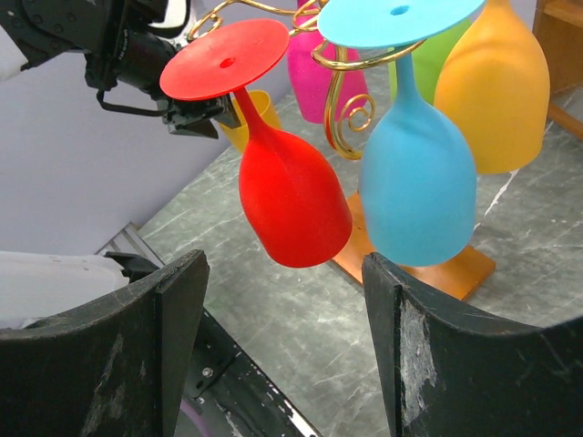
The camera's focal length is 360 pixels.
From the camera, how far is the point at column 490, row 157? I need it in cm. Digits only.
=> 27.0
When you look at this picture and think about how far things are from the camera, which would you say is nearer, the point at column 221, row 148 or the point at column 46, row 309?
=> point at column 46, row 309
Please tell me the depth of the point at column 511, row 198 as seen from the camera. I need it in cm. Digits only.
=> 46.4
What's the front-to-back distance from the point at column 412, row 173 to the point at column 281, row 75, relative to the camera? I need it in cm. Digits only.
=> 59.6
